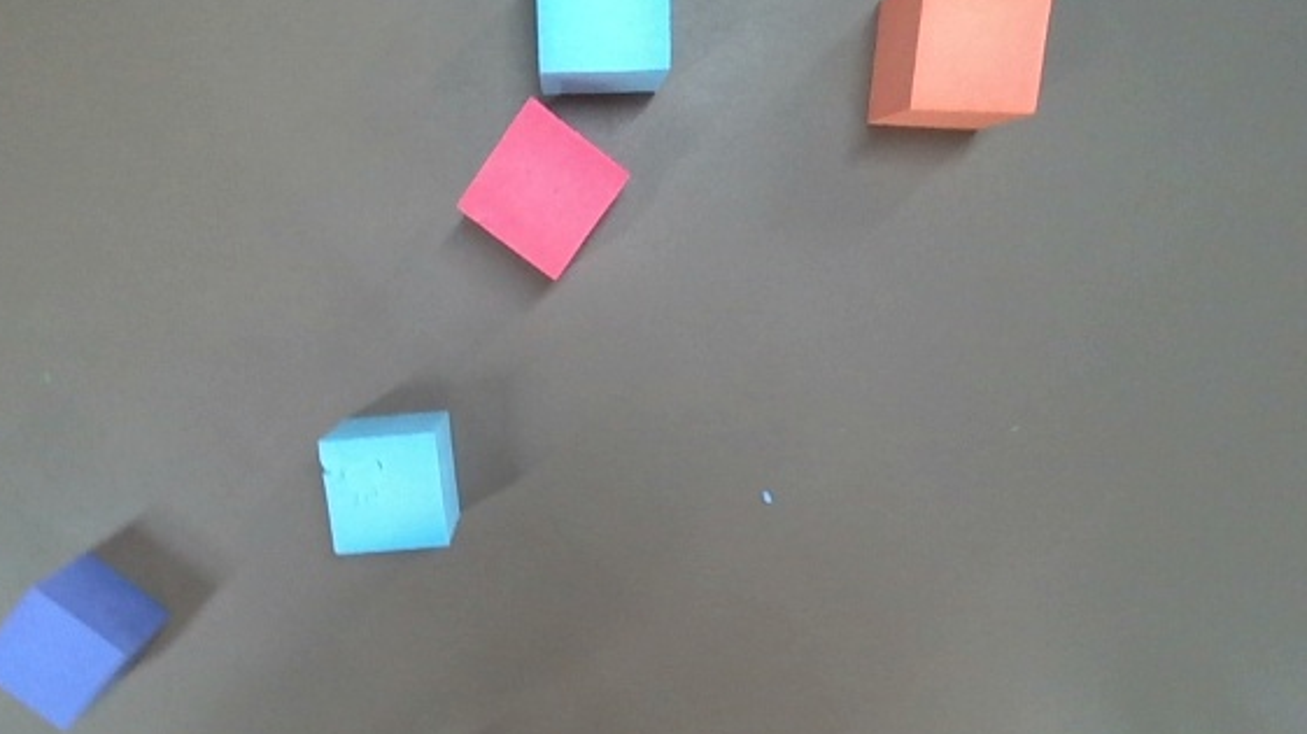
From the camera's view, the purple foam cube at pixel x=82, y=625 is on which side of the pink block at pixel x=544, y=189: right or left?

Left.

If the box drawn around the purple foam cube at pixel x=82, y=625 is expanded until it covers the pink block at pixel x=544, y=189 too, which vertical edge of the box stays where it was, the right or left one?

Left.

